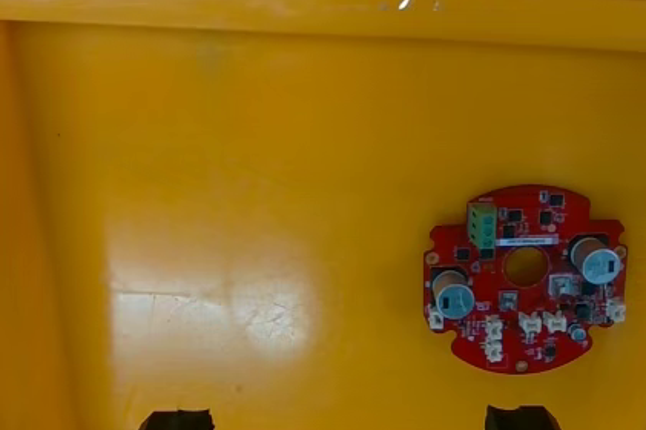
1. If a scanner swept across the photo starting from its right edge, which would it reach first, the green terminal block @ (482,221) or the capacitor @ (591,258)?
A. the capacitor
B. the green terminal block
A
2. If the image were flipped top-to-bottom, would the capacitor lie to the left or right of the green terminal block @ (482,221)?
A. right
B. left
A
3. If both were moved onto an empty tray, which would take up more of its surface, the capacitor or the round red circuit board @ (517,278)?
A. the capacitor
B. the round red circuit board
B
4. With the capacitor in the right hand and the round red circuit board @ (517,278) in the left, each pinched across its width, which hand has the larger gap between its fingers, left arm or right arm?
A. left arm
B. right arm
A
